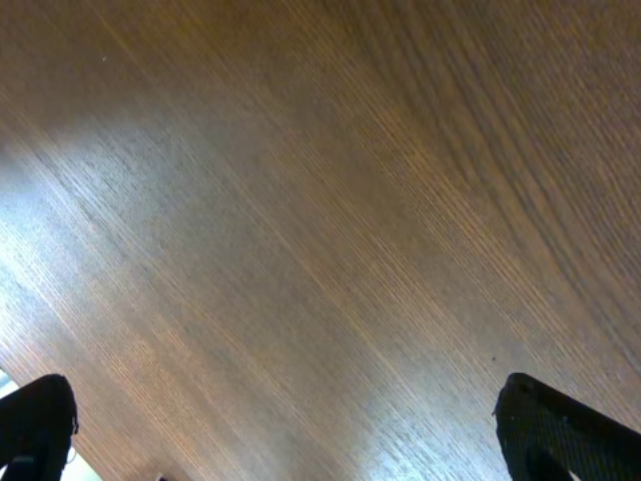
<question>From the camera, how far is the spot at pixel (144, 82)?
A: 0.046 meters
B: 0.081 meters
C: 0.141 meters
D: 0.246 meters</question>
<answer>D</answer>
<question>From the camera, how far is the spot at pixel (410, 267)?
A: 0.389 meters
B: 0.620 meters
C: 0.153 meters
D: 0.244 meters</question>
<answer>D</answer>
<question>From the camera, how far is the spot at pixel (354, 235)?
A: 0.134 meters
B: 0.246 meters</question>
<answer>B</answer>
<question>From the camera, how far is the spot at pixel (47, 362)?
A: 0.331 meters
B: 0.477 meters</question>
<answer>A</answer>
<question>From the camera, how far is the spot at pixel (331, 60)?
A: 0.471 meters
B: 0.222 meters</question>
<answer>B</answer>
